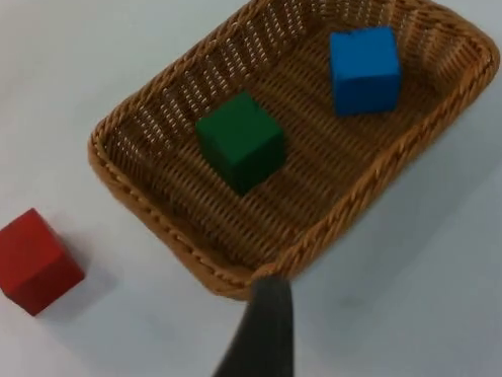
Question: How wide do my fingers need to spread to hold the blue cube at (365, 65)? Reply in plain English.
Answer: A gripper closing on the blue cube at (365, 65) needs an opening of about 5.2 cm.

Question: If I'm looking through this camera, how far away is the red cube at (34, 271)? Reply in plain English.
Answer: In camera coordinates, the red cube at (34, 271) has a depth of 43.8 cm.

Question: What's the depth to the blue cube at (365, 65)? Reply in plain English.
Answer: The camera is separated from the blue cube at (365, 65) by 48.2 cm.

